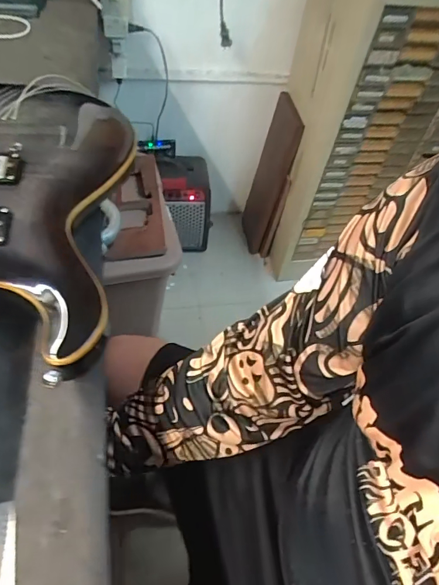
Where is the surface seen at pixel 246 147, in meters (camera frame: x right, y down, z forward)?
(0.092, -0.503, 1.488)

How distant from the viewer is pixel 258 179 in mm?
1427

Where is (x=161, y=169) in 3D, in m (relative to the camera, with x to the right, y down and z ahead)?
(-0.183, -0.389, 1.359)

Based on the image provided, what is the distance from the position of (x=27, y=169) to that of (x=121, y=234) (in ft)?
1.72

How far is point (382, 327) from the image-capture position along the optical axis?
0.998ft

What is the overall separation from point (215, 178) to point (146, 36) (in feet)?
1.75

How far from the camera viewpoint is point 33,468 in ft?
1.10

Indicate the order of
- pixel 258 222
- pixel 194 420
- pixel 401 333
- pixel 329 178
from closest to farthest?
pixel 401 333 < pixel 194 420 < pixel 329 178 < pixel 258 222

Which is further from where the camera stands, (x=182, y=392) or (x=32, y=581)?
(x=182, y=392)

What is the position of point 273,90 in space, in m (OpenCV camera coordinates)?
(0.170, -0.632, 1.344)

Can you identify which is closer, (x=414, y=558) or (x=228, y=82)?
(x=414, y=558)

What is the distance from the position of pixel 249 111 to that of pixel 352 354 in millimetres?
1196

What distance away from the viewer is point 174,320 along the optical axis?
4.311 feet

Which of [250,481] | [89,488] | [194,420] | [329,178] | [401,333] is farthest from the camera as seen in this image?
[329,178]

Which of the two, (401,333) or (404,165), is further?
(404,165)

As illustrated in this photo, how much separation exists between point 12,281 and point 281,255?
45.25 inches

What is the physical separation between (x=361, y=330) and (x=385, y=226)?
81mm

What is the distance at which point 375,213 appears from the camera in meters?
0.32

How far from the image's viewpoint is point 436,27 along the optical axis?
898mm

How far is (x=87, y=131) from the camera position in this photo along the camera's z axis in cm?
54.4

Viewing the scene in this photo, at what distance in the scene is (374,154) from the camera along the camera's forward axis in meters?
1.12

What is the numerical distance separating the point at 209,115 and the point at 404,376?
1.22m

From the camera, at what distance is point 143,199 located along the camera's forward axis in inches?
42.17
